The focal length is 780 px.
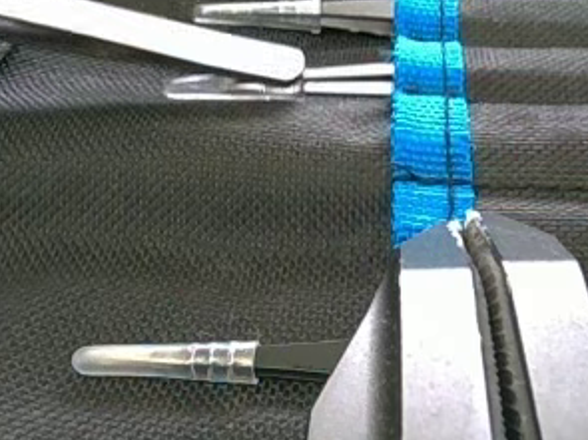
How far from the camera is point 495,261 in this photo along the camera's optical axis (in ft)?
0.268

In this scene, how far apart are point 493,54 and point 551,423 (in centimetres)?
9.3

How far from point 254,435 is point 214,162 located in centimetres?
4.6

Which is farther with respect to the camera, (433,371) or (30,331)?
(30,331)

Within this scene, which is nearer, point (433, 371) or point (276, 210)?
point (433, 371)

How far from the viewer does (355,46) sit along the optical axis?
5.81 inches

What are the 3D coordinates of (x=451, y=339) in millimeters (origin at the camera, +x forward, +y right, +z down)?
(70, 14, 11)

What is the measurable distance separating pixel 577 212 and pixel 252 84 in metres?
0.061

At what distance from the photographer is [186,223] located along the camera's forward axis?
0.125m

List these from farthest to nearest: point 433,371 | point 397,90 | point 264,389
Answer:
point 397,90, point 264,389, point 433,371

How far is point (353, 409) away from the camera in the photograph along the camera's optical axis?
0.069 meters

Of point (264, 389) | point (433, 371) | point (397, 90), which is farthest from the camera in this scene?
point (397, 90)

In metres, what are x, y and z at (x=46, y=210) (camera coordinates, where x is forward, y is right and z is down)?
(0.129, -0.038, -0.002)

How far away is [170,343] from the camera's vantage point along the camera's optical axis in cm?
11.2

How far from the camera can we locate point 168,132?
5.29 inches

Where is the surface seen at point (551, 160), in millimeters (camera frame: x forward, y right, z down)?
(120, 40, -9)

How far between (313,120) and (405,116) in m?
0.016

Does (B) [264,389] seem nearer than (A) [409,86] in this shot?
Yes

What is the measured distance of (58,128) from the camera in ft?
0.453

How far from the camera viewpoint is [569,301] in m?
0.072

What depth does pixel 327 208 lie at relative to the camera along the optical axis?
12.3 centimetres
